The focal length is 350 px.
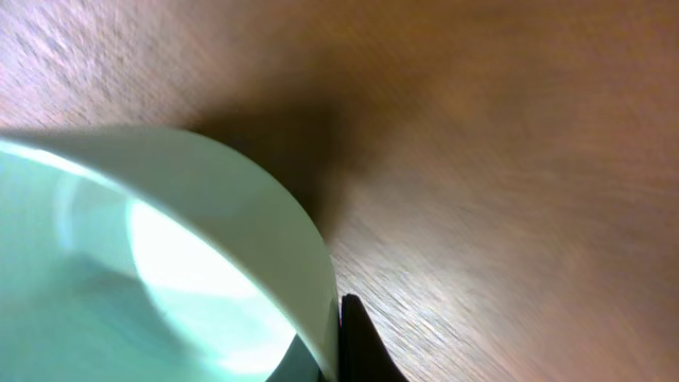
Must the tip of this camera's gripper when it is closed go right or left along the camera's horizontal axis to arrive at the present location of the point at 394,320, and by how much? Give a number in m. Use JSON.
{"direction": "right", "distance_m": 0.022}

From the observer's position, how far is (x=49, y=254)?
0.113 metres

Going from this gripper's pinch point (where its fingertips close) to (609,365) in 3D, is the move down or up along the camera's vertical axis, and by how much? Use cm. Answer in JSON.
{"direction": "down", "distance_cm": 3.4}

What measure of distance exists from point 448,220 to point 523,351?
6.9cm

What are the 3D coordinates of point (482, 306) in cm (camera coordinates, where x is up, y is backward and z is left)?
(-4.2, -12.7, -5.2)

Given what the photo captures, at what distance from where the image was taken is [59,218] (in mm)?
112

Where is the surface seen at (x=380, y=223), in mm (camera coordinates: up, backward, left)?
(-11, -117, -13)

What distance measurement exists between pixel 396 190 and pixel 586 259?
0.068 m

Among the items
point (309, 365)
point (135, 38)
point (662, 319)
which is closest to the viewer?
point (309, 365)

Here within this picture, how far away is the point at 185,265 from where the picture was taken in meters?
0.126

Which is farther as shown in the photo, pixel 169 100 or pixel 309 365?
pixel 169 100

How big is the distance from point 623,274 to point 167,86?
6.29 inches

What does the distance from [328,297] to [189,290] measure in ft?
0.239

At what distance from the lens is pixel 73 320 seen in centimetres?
11.9

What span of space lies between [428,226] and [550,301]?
0.054 m

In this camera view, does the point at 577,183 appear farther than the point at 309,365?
Yes

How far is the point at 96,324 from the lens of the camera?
0.123 m

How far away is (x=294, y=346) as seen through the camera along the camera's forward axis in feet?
0.217

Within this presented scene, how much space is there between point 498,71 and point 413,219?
51mm

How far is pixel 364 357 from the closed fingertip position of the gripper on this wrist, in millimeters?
34

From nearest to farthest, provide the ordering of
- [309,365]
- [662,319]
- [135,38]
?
[309,365] < [135,38] < [662,319]

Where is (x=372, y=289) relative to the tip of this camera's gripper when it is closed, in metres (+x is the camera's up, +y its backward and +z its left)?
(-0.003, -0.035, -0.013)

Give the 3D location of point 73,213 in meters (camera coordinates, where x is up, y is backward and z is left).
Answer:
(-0.007, -0.114, 0.089)

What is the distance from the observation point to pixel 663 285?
0.375ft

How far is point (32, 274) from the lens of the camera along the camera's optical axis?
0.110 metres

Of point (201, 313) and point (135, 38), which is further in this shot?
point (201, 313)

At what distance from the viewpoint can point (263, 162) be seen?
11.2 cm
